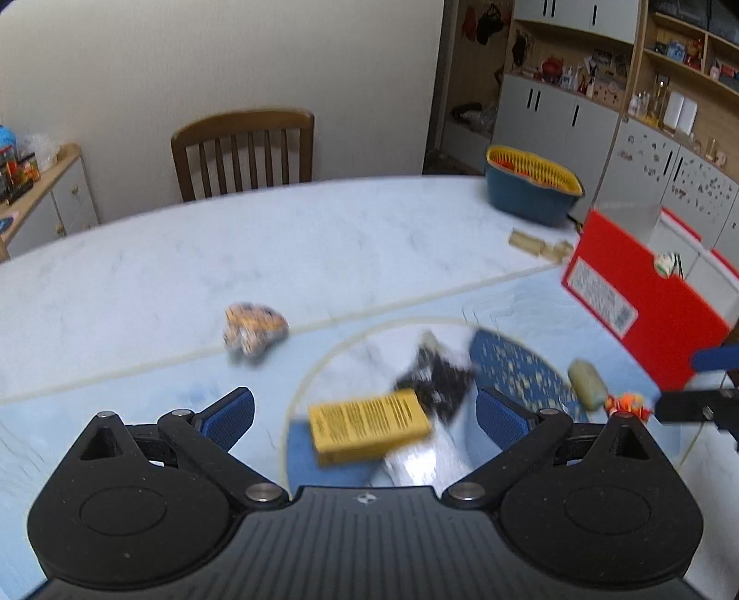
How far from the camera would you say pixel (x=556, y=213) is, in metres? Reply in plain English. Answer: From where the picture was taken, pixel (x=556, y=213) is about 0.460m away.
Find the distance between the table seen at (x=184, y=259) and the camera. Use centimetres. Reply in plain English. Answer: The distance between the lens and the table seen at (x=184, y=259) is 36.1cm.
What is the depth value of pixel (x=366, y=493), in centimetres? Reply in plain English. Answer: From the lens, pixel (x=366, y=493) is about 6.0cm away.
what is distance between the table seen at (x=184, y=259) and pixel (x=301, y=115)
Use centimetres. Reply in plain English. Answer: Between the table seen at (x=184, y=259) and pixel (x=301, y=115), the distance is 77.9cm.
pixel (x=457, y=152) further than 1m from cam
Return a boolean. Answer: True
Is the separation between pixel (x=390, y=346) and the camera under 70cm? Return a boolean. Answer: True
